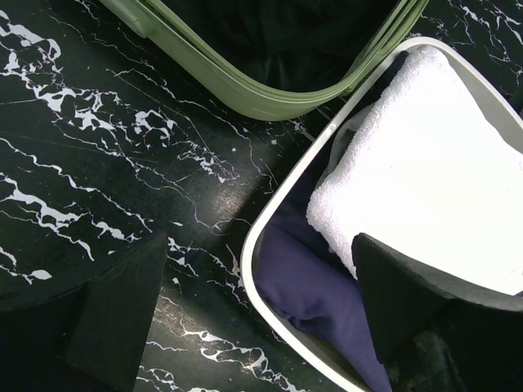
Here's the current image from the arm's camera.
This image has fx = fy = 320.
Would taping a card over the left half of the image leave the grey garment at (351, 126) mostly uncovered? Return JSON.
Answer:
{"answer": "yes"}
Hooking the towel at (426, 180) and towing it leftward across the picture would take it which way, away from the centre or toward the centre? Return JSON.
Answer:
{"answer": "toward the centre"}
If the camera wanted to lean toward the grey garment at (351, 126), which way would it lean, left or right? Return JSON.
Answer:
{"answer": "right"}
